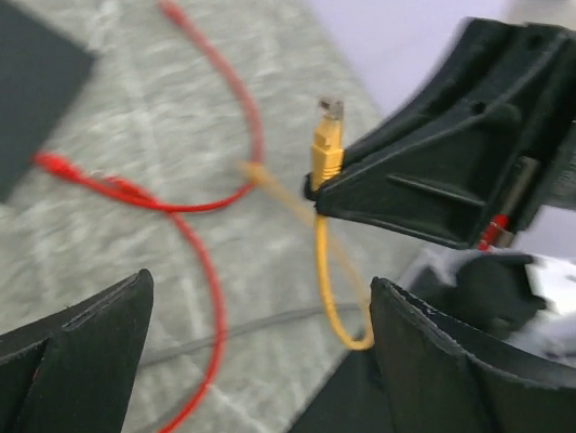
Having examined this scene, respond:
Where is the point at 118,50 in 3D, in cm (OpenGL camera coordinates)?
(-16.9, 16.5, -42.0)

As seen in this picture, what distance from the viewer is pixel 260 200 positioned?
45.3 centimetres

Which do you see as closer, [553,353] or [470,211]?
[470,211]

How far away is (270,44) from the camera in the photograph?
59.0 cm

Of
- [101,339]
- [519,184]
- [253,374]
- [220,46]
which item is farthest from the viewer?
[220,46]

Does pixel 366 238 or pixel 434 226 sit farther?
pixel 366 238

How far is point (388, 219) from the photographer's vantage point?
0.647 feet

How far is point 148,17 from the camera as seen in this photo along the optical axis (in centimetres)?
46.5

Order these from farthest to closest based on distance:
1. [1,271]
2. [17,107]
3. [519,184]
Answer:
[17,107]
[1,271]
[519,184]

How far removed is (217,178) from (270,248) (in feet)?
0.292

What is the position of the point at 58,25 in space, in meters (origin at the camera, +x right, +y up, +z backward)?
(-0.212, 0.176, -0.389)

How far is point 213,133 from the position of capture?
0.452 meters

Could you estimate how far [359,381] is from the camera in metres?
0.425

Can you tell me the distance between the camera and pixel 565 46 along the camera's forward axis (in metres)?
0.170

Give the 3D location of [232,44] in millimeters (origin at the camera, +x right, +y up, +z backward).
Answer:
(-70, 215, -538)

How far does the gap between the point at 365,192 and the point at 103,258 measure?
0.227 m

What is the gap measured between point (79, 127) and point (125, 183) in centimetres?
6.3

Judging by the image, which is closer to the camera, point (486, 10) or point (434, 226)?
point (434, 226)

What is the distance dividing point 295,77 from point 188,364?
1.371 ft

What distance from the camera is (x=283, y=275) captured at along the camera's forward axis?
1.405ft

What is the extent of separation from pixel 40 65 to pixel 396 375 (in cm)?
35.3

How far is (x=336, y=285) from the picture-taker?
0.469 meters

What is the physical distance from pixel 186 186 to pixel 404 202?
0.254 meters
